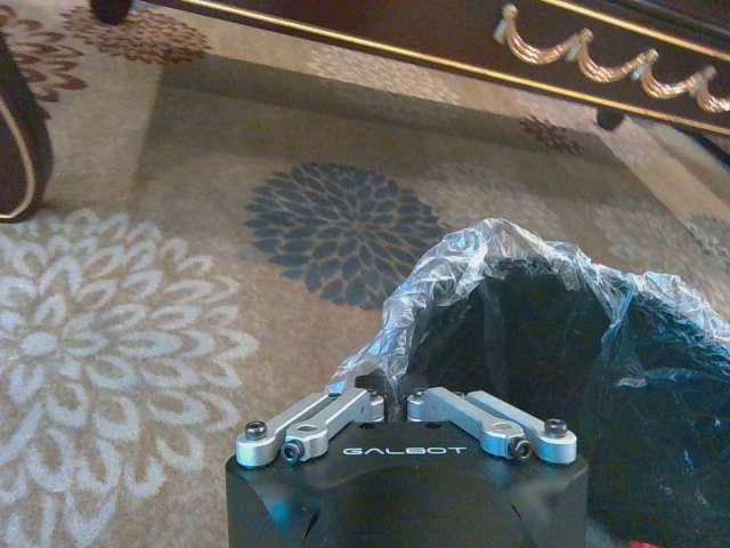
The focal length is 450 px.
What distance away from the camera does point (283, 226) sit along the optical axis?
2.396ft

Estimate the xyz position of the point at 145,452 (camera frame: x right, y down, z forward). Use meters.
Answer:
(-0.221, 0.172, 0.444)

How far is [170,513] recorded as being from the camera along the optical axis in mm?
415

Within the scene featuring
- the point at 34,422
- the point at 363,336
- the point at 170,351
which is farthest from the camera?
the point at 363,336

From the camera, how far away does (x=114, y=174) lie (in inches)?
27.48

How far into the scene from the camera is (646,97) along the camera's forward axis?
63.1 centimetres

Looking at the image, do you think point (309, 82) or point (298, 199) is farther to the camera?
point (309, 82)

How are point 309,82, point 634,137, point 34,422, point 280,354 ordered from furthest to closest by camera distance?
1. point 634,137
2. point 309,82
3. point 280,354
4. point 34,422

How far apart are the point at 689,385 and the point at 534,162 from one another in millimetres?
1040

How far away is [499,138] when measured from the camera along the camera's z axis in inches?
48.32

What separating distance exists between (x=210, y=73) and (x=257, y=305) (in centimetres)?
67.3

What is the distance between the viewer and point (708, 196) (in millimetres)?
1396

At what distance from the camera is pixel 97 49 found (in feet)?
3.070

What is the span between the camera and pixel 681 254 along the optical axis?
107.4cm

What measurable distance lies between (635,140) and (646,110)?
1094mm

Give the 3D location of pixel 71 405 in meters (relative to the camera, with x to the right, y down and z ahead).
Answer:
(-0.301, 0.128, 0.452)

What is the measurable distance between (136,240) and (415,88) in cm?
96.2

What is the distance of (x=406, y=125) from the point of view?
1118mm

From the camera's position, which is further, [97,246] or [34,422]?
[97,246]

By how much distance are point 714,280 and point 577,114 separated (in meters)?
0.801

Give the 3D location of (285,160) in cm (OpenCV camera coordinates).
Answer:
(-15.7, -22.9, 86.0)

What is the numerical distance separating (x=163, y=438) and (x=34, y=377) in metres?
0.149

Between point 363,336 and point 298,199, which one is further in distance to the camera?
point 298,199
